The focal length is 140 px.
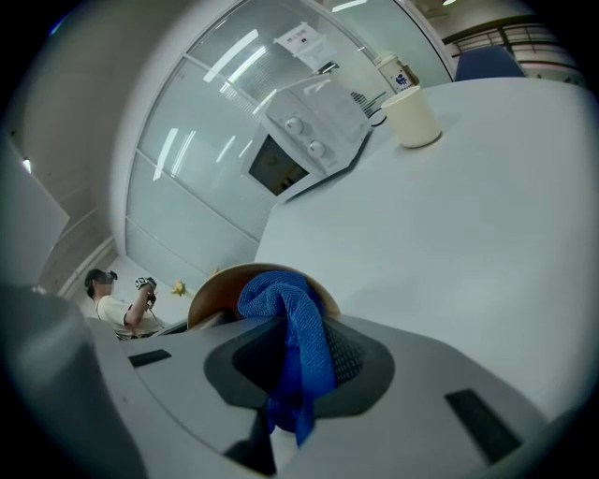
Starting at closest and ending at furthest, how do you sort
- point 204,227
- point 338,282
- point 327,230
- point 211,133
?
1. point 338,282
2. point 327,230
3. point 211,133
4. point 204,227

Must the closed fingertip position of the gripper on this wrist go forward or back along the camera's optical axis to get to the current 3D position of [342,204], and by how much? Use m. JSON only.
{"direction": "forward", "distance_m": 0.166}

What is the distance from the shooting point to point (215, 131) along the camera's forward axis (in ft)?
3.085

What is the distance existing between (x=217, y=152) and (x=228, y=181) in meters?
0.290

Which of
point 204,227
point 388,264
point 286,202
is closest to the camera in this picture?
point 388,264

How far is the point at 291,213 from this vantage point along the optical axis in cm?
48.0

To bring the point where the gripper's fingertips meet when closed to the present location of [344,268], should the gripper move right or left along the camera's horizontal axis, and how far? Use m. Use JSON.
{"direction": "right", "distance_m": 0.063}

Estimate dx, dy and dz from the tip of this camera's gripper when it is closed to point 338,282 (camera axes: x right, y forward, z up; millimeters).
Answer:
(53, 69, -1)

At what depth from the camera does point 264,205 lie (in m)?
1.374

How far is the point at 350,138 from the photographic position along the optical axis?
1.025ft

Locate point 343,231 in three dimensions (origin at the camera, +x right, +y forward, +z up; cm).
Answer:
(6.6, 22.5, 1.4)

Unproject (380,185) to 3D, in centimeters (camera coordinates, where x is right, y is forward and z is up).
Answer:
(13.2, 21.4, 9.3)

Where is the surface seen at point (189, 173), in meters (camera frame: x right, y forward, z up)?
(-1.129, 1.114, 0.669)

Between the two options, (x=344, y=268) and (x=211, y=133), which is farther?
(x=211, y=133)

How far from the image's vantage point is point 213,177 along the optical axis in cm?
117.0

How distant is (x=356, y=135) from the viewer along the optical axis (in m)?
0.329

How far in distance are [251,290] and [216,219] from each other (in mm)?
1625

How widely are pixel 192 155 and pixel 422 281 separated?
170.3cm

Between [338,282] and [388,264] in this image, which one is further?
[338,282]

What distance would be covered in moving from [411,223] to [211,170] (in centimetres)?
154.3

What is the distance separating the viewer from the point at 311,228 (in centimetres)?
31.2

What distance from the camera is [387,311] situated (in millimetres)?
111

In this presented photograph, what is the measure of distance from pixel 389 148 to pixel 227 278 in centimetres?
37.2

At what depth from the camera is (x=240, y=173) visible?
1180 millimetres

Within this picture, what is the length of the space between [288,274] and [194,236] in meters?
1.945

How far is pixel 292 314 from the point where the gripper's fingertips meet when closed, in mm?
26

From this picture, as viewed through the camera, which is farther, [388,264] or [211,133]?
[211,133]
